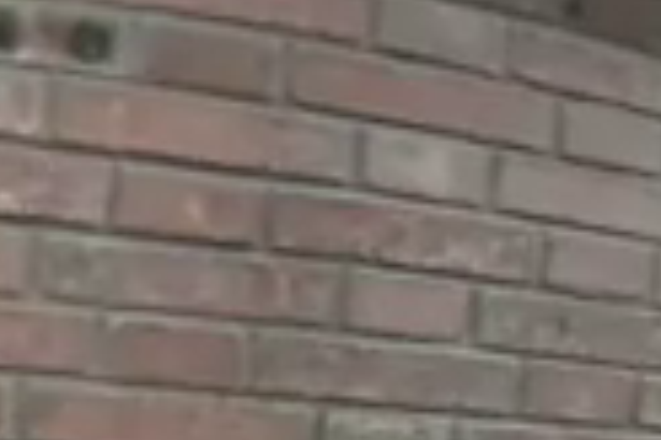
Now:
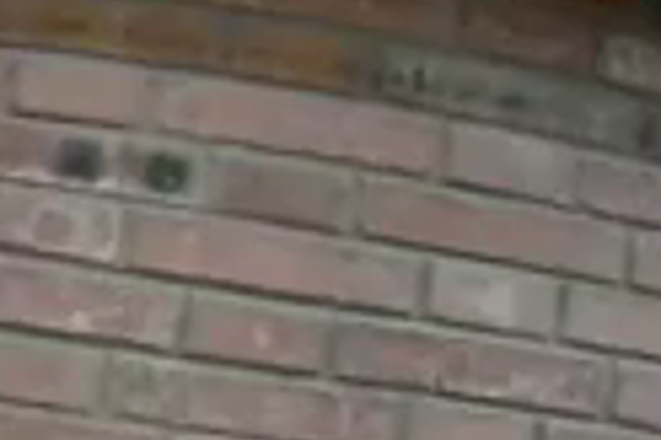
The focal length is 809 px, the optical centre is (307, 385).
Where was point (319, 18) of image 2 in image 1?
out of view
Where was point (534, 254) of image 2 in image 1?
[467, 123]
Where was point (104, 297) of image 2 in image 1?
[29, 173]
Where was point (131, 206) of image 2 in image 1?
[54, 77]
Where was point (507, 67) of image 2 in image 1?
out of view
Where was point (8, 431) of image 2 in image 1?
out of view
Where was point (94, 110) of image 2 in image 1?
out of view
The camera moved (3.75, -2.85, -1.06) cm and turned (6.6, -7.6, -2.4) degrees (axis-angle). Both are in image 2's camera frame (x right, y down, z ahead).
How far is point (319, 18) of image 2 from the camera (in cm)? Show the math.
Same point in image 1: out of view, so can't triangulate
Estimated depth ≈ 65.1 cm
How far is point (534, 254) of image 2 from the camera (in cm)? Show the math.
Same point in image 1: (467, 123)
Lens distortion: too large to triangulate
Estimated depth ≈ 67.5 cm
